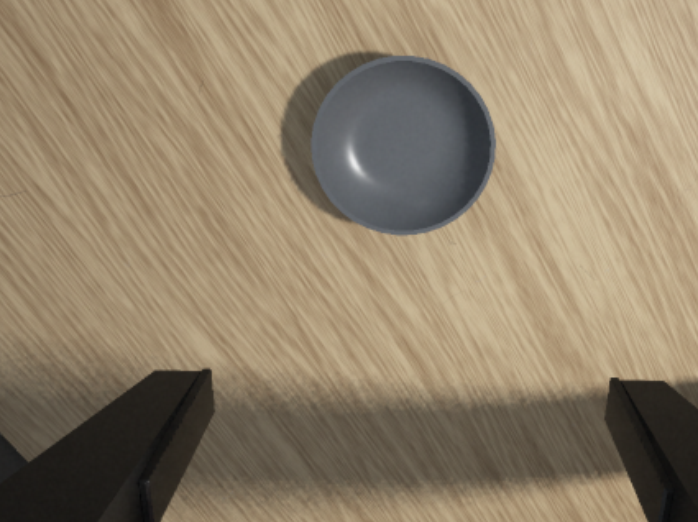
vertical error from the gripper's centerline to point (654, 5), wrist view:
up by 5.9 centimetres
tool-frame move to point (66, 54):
left by 20.5 centimetres; up by 3.2 centimetres; forward by 28.8 centimetres
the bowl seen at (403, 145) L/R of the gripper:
left
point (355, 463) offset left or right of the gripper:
left by 5.0 centimetres
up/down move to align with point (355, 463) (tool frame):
down by 26.5 centimetres
